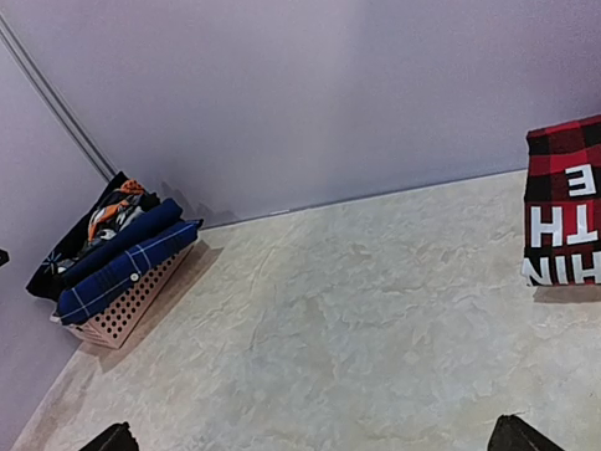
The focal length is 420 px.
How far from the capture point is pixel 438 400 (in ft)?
1.08

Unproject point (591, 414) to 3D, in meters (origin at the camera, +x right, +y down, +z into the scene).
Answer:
(0.217, 0.140, 0.242)

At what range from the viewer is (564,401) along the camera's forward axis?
263 millimetres

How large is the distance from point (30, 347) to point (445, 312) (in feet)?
2.62

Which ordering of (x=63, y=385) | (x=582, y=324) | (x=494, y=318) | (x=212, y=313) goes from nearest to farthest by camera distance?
1. (x=582, y=324)
2. (x=494, y=318)
3. (x=212, y=313)
4. (x=63, y=385)

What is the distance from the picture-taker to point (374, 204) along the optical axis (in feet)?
2.04

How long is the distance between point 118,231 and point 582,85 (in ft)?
2.37

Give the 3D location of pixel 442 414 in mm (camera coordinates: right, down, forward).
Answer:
(119, 158, 317)

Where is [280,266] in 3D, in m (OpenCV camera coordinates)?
(-0.030, 0.060, 0.621)

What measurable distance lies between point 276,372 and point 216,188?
1.462 feet

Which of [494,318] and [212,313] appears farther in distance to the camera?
[212,313]

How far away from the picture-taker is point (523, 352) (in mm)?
317

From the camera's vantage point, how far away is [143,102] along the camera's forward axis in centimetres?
73.0

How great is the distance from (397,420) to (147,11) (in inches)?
25.86

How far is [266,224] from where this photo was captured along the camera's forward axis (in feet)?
2.47

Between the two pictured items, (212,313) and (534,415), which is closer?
(534,415)

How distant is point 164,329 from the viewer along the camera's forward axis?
65.4cm

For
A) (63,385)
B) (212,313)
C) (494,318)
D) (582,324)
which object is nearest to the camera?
(582,324)

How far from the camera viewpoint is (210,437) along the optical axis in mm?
426

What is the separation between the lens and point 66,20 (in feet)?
2.17

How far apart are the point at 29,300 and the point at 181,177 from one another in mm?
419

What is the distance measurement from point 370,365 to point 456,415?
0.11m
